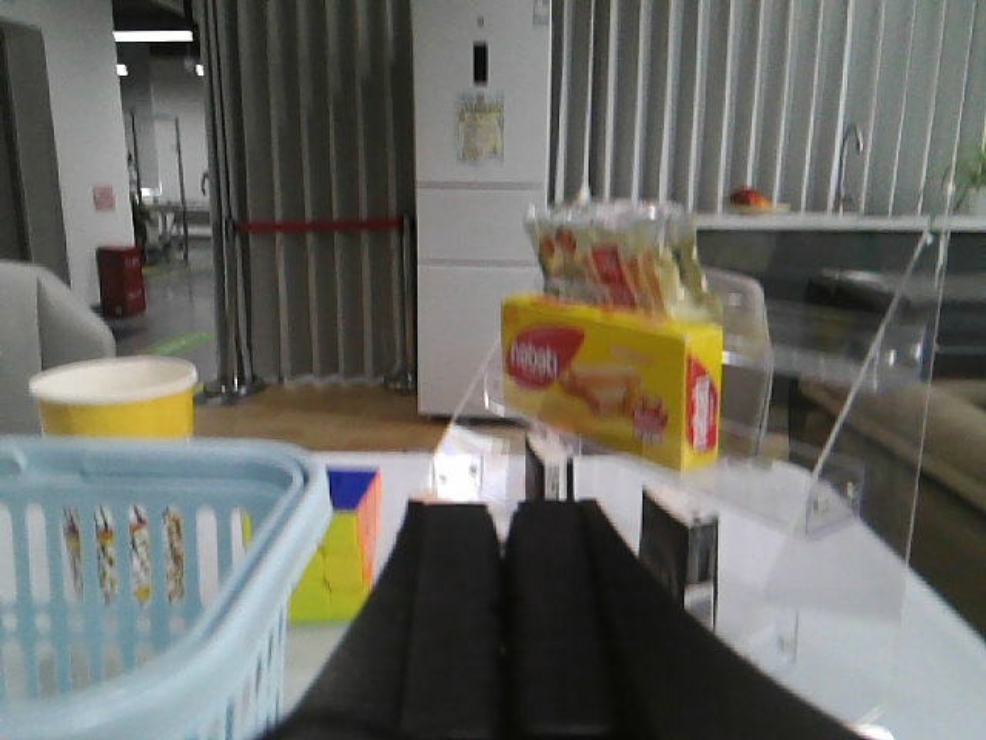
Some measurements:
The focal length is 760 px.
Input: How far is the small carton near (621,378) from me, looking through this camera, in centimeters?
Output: From the lens, the small carton near (621,378) is about 52.6 cm away.
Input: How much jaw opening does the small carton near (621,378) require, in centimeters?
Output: The physical width of the small carton near (621,378) comes out to 9.7 cm.
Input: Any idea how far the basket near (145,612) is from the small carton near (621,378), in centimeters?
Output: The estimated distance from the small carton near (621,378) to the basket near (145,612) is 32.6 cm.
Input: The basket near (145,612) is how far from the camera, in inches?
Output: Relative to the camera, the basket near (145,612) sits at a depth of 16.8 in.
